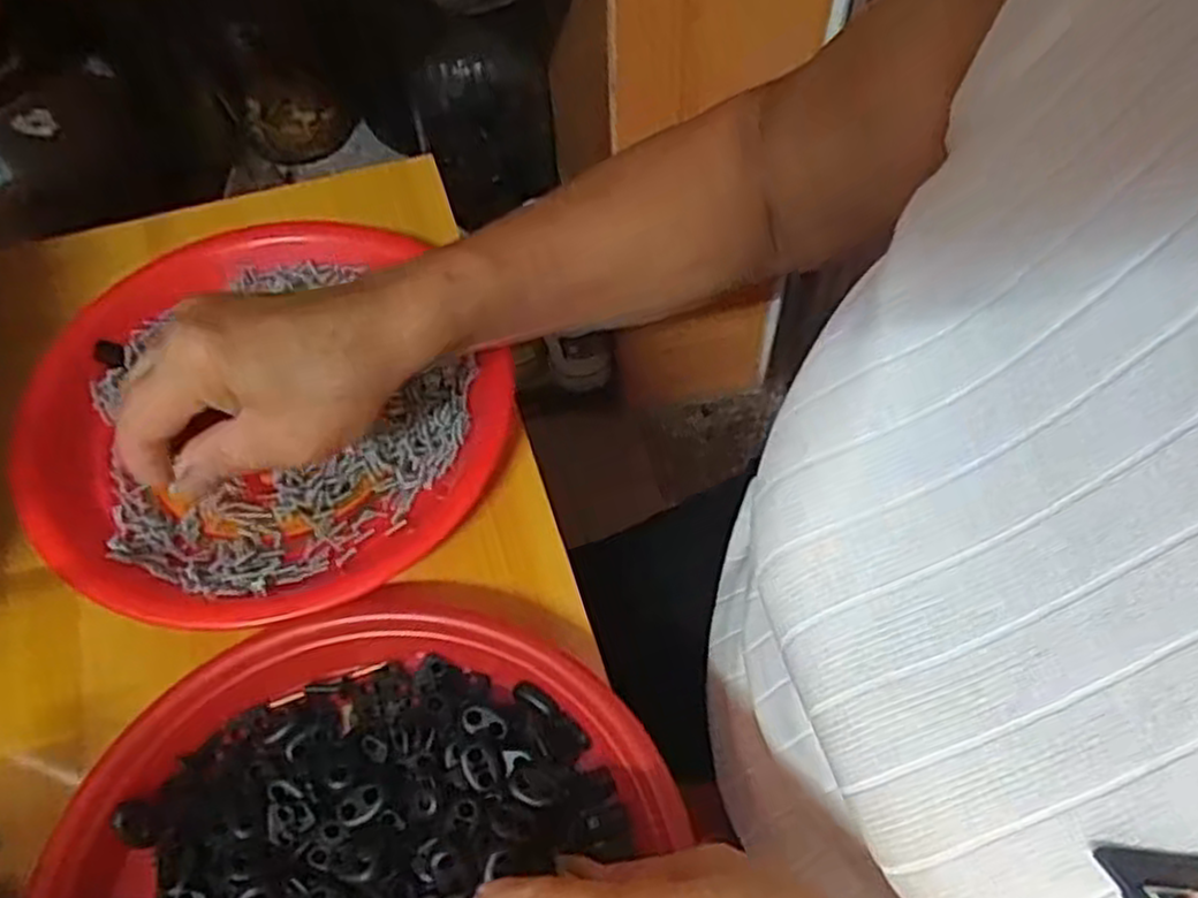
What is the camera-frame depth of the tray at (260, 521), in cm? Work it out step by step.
Edge pixels: (14, 423), (518, 423)
Physical size parallel to the image plane ≈ 24.6 cm
Apparent size = 518 − 14 = 504 px
Focal length ≈ 860 px
Distance from the camera = focal length × physical size / apparent size = 860 × 24.6 / 504 = 42.0 cm
